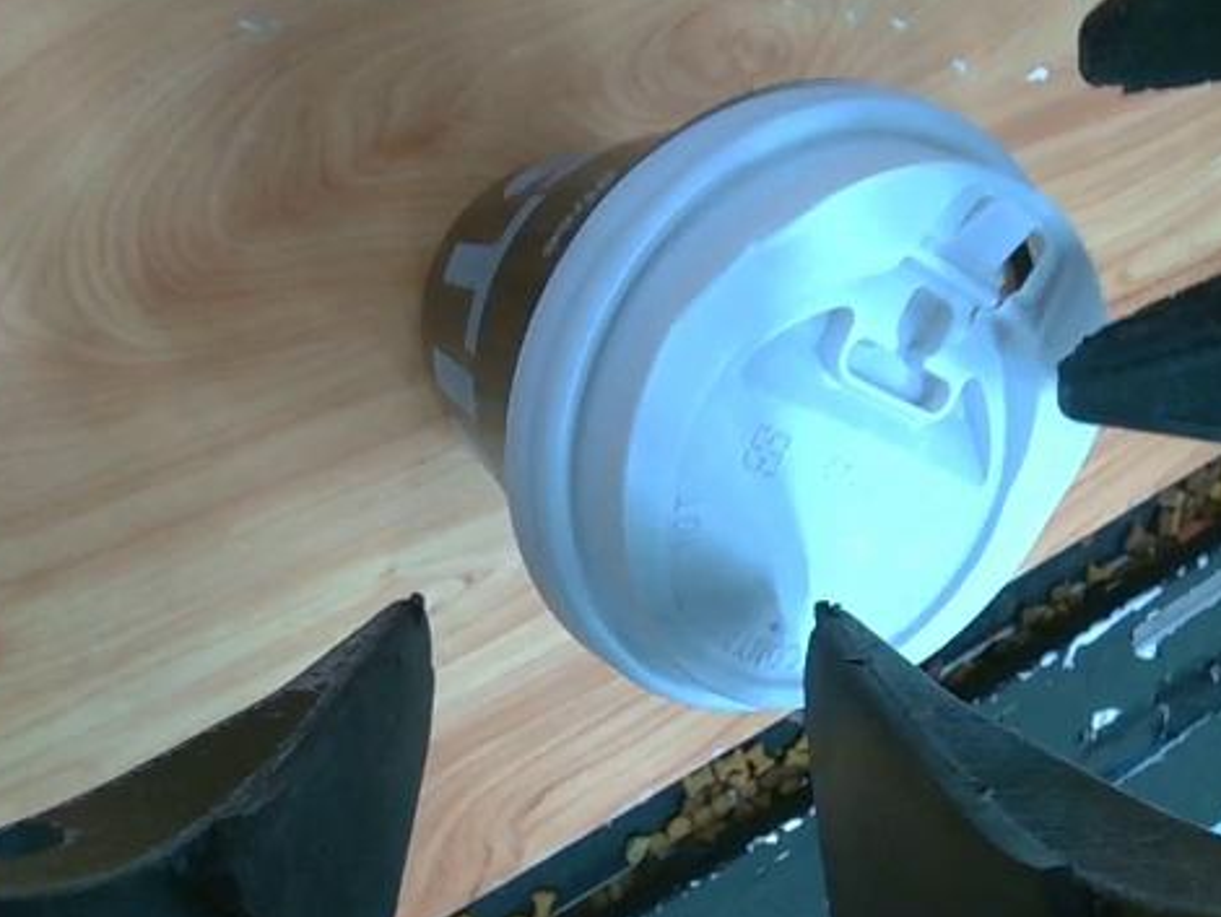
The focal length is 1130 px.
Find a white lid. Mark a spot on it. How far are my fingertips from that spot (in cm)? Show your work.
Where the fingertips would meet: pixel (617, 629), depth ≈ 14.9 cm
White lid: pixel (796, 445), depth ≈ 14.6 cm
Forward = object depth − fingertip depth = 14.6 − 14.9 = -0.3 cm
Right of the fingertips ≈ 2.3 cm
Down from the fingertips ≈ -2.4 cm
Distance = √(forward² + right² + down²) = √((-0.3)² + 2.3² + (-2.4)²) = 3.3 cm
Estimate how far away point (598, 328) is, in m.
0.135
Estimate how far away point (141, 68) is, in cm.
19.2
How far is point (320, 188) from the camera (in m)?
0.211
